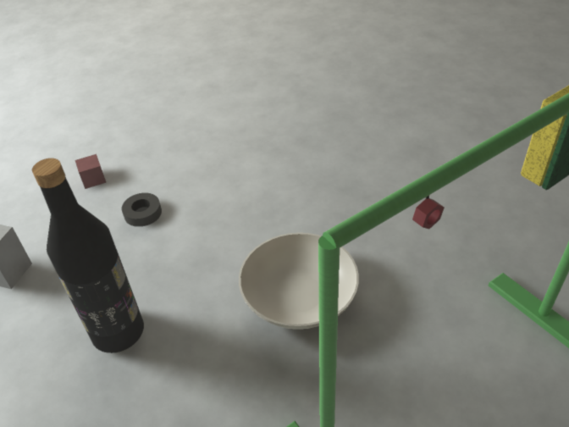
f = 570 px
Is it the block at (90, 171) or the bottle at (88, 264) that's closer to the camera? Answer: bottle
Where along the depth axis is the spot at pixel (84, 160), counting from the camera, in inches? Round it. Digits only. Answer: 41
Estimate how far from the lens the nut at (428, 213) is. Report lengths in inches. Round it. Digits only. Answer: 16
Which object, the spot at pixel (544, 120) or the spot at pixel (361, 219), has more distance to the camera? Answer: spot at pixel (544, 120)
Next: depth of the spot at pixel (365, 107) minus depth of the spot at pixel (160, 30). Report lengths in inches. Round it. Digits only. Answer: -12
